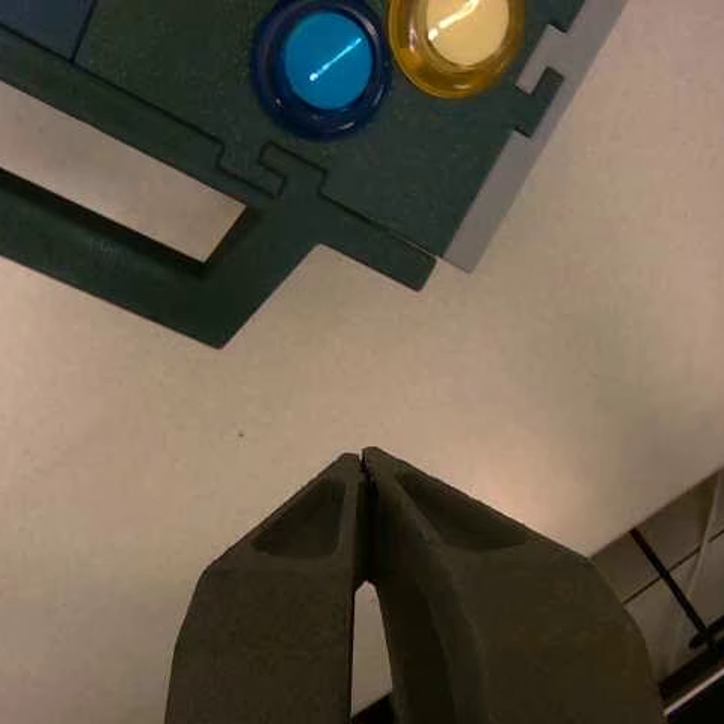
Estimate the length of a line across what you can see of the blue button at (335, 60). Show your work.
Real size ~ 2.0 cm
Opposite edges: (284, 60), (373, 60)
Size in the image = 373 - 284 = 89 px
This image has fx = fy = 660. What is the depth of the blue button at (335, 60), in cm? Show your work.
Depth = focal length * real size / size in the image = 660 * 2.0 / 89 = 14.8 cm
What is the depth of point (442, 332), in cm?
27.7
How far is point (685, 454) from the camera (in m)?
0.321
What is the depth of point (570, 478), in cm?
31.4
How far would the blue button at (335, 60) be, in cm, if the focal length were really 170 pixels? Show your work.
Depth = focal length * real size / size in the image = 170 * 2.0 / 89 = 3.8 cm
